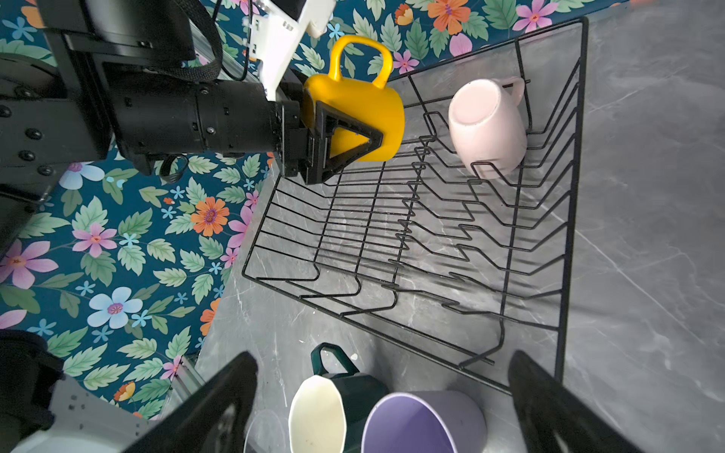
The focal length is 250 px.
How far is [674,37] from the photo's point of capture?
0.298m

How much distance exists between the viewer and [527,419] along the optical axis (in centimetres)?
8.1

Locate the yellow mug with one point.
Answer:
[354, 114]

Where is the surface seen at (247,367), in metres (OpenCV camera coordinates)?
(-0.044, 0.046, 0.084)

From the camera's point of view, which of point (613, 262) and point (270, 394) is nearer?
point (613, 262)

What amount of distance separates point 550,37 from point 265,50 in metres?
0.422

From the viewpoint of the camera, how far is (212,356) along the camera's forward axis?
608 millimetres

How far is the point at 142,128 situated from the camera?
181mm

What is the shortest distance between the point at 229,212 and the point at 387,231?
56.9 cm

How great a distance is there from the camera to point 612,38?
0.339m

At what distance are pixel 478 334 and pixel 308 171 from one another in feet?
0.869

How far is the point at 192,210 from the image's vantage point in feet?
2.252

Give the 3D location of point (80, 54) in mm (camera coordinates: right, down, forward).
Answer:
(-186, -95, 158)

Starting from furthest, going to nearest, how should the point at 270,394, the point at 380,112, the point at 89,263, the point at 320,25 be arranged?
1. the point at 89,263
2. the point at 270,394
3. the point at 380,112
4. the point at 320,25

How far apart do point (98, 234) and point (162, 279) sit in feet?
0.516

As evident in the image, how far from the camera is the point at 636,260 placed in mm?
255

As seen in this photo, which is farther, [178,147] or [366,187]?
[366,187]

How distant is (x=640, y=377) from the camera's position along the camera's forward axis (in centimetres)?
22.7
